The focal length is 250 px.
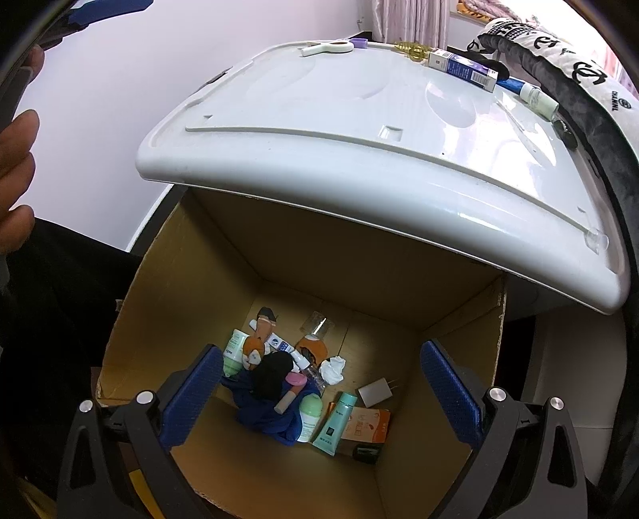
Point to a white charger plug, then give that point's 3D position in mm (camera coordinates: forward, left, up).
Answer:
(375, 393), at (395, -95, -205)

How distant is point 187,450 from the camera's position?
0.21m

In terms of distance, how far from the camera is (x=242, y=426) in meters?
0.36

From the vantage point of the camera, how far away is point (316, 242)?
271 mm

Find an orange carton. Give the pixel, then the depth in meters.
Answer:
[368,425], 0.375 meters

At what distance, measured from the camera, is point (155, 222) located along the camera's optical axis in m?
0.53

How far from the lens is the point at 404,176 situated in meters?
0.16

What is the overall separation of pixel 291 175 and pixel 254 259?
0.869ft

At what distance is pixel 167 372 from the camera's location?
288 mm

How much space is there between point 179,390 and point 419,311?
0.34 metres

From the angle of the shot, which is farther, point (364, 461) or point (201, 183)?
point (364, 461)

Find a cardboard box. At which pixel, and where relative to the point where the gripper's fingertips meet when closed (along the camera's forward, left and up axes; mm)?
[167, 279], offset (132, 191, 34)

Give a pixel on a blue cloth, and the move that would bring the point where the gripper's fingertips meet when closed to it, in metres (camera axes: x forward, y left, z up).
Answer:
(267, 415), offset (0.225, 0.091, -0.193)

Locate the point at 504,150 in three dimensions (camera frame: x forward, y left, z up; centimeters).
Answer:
(17.3, -18.5, 12.9)

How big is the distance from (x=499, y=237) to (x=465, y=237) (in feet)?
0.09

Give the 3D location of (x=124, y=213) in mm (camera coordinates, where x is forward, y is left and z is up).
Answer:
(464, 507, 163)

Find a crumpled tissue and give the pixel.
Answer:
(333, 369)

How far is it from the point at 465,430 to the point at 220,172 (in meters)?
0.23

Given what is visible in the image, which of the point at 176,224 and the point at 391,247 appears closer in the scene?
the point at 391,247

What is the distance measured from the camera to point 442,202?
14.7cm

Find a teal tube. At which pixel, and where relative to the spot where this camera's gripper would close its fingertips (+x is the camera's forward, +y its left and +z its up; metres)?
[335,418], offset (0.240, -0.022, -0.204)

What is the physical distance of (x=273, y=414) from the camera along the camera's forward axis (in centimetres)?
35.8

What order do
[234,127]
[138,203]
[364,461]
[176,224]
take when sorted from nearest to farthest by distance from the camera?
[234,127], [176,224], [364,461], [138,203]
